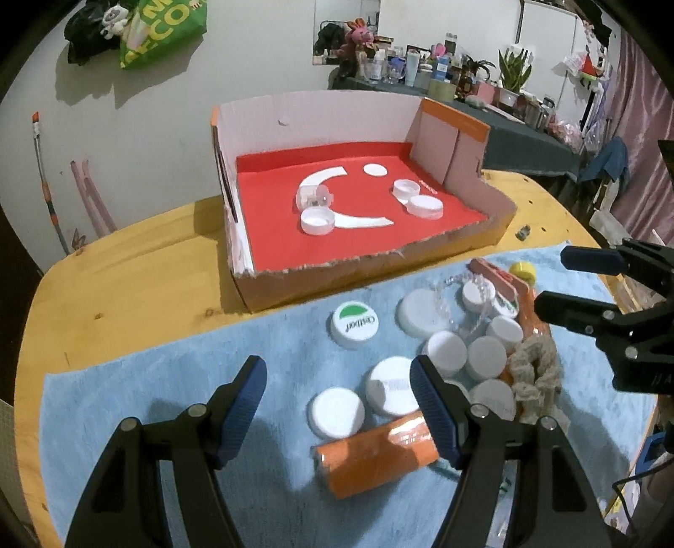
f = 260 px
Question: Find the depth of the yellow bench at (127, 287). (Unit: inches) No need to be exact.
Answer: ~8 in

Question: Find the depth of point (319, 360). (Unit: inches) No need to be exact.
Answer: ~7 in

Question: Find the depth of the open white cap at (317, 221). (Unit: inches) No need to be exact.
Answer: ~9 in

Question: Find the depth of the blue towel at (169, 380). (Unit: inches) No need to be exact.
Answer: ~6 in

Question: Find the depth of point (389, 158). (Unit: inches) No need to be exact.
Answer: ~14 in

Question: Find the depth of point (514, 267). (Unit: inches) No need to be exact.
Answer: ~8 in

